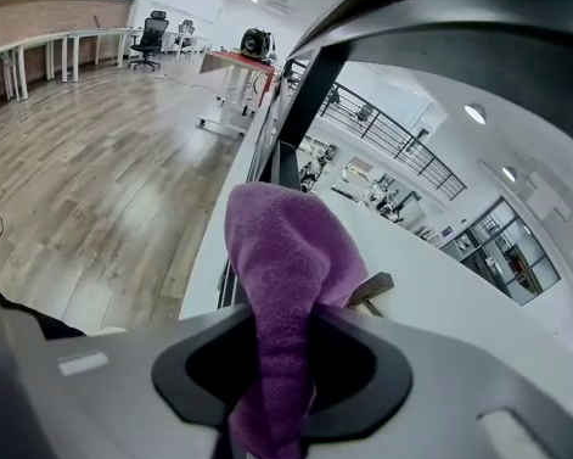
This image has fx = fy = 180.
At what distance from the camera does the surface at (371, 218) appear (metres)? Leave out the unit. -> 2.06
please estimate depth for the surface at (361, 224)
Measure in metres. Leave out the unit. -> 2.19
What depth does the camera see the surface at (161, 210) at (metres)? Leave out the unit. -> 0.94
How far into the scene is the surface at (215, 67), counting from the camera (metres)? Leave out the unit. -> 1.46
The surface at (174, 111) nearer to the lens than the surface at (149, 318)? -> No
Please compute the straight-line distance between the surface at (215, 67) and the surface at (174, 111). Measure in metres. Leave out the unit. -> 0.70
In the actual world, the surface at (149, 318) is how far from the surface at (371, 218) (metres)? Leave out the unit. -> 2.19
